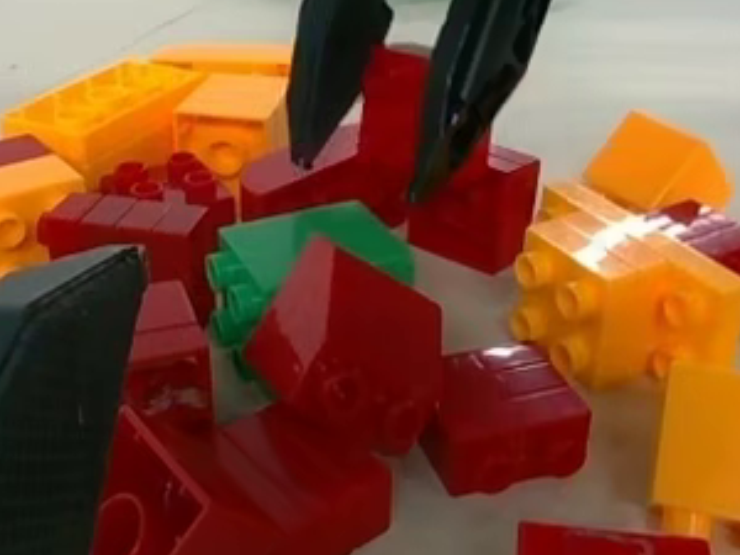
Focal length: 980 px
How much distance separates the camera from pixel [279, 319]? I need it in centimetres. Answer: 19.7 cm
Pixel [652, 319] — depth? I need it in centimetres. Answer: 22.4 cm
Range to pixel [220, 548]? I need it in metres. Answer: 0.148 m
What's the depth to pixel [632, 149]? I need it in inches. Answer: 11.6 in
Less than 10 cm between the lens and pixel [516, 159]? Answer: No
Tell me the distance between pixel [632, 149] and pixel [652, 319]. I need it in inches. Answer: 3.4 in
